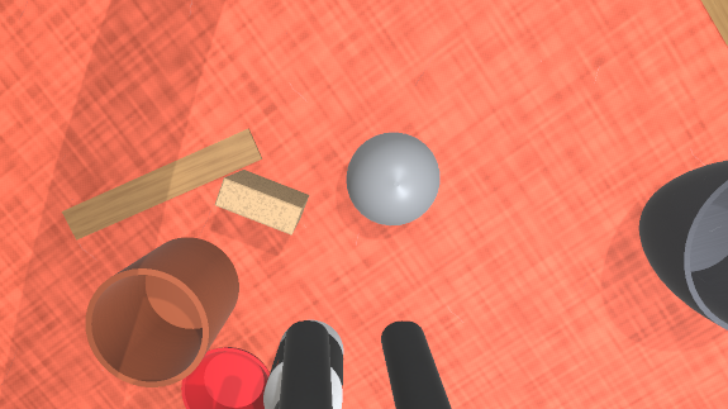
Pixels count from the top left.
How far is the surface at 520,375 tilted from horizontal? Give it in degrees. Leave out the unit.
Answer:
0
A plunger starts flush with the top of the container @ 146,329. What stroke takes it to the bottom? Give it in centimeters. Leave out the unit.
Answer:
8.0
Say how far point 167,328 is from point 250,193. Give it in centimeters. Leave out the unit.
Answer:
13.1
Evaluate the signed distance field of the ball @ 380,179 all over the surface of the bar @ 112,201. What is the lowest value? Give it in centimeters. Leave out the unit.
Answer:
6.0
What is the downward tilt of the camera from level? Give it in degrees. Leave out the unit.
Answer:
82
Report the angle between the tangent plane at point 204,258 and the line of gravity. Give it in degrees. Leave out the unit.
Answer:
0
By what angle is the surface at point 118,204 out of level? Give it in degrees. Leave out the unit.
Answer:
0
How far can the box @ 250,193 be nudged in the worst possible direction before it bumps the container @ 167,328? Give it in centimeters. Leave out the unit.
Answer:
4.0
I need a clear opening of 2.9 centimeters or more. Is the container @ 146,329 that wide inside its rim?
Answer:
Yes.
